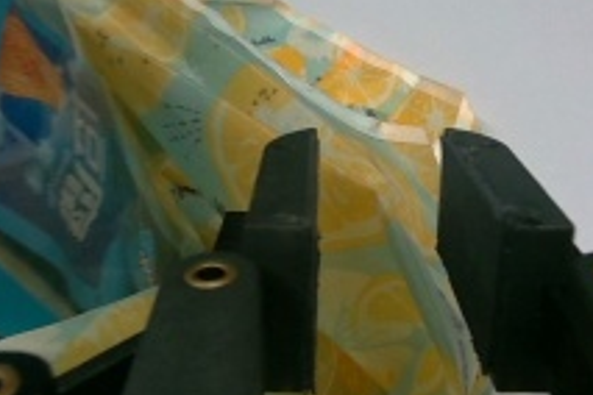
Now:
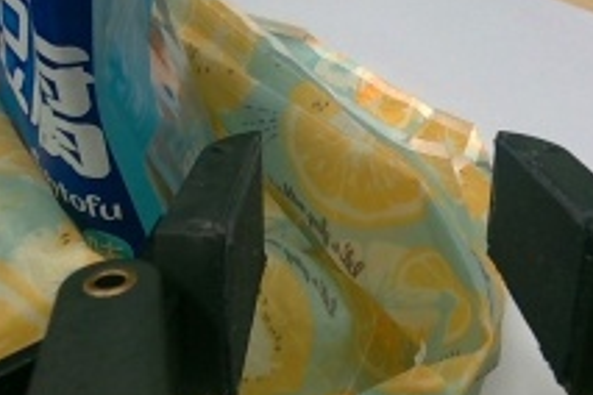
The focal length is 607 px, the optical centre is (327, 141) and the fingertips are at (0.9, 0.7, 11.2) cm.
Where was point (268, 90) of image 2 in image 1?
[195, 81]
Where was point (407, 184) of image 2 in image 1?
[364, 198]
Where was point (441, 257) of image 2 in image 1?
[409, 286]
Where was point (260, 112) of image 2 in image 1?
[180, 112]
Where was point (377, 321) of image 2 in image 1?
[337, 361]
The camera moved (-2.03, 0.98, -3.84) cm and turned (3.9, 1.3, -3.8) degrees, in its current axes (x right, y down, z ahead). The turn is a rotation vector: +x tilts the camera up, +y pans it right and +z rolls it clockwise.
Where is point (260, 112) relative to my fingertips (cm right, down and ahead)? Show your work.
Match in image 1: (180, 112)
Lens distortion: small
With the camera's turn undone = (180, 112) rotated by (-3.9, -1.3, 3.8) degrees = (166, 143)
Disparity in x = 166 - 260 = -94 px
Pixels from centre = 166 - 327 = -161 px
Depth = (focal length · move right - pixels from centre · move ahead) / disparity = (607 · (-2.03) - (-161) · (-3.84)) / (-94) = (-1232.21 - 618.24) / (-94) = -1850.45 / (-94) = 19.7 cm
Right of the camera = (x - centre x) · depth / focal length = (260 - 327) · 19.7 / 607 = -2.2 cm
Down from the camera = (y - centre y) · depth / focal length = (112 - 141) · 19.7 / 607 = -0.9 cm
Offset = (right, down, depth) - fingertips = (-2.2, -0.9, 19.7) - (0.9, 0.7, 11.2) = (-3.1, -1.6, 8.5) cm
Between the fingers? no
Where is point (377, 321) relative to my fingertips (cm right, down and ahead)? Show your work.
Match in image 1: (337, 361)
Lens distortion: small
With the camera's turn undone = (337, 361) rotated by (-3.9, -1.3, 3.8) degrees = (307, 409)
Disparity in y = 409 - 321 = 88 px
Pixels from centre = 409 - 141 = 268 px
Depth = (focal length · move down - pixels from centre · move ahead) / disparity = (607 · 0.98 - 268 · (-3.84)) / 88 = (594.86 - (-1029.12)) / 88 = 1623.98 / 88 = 18.5 cm
Right of the camera = (x - centre x) · depth / focal length = (377 - 327) · 18.5 / 607 = 1.5 cm
Down from the camera = (y - centre y) · depth / focal length = (321 - 141) · 18.5 / 607 = 5.5 cm
Offset = (right, down, depth) - fingertips = (1.5, 5.5, 18.5) - (0.9, 0.7, 11.2) = (0.6, 4.8, 7.3) cm
Between the fingers? no
